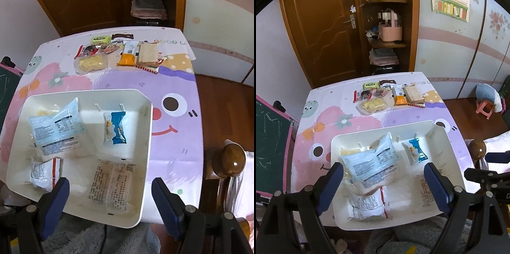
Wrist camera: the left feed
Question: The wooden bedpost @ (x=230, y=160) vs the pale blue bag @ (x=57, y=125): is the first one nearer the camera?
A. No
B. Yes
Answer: A. No

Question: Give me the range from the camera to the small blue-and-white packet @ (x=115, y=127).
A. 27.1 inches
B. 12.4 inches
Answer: B. 12.4 inches

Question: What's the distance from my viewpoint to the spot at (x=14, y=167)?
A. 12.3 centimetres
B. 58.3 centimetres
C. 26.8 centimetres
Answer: C. 26.8 centimetres

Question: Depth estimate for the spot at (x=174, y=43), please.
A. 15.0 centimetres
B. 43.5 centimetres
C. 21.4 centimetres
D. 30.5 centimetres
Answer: B. 43.5 centimetres

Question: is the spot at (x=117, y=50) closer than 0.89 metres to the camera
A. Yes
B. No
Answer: A. Yes

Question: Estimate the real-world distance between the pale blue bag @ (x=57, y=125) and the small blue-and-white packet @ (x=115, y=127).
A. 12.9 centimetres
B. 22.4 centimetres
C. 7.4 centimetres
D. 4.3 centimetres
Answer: A. 12.9 centimetres

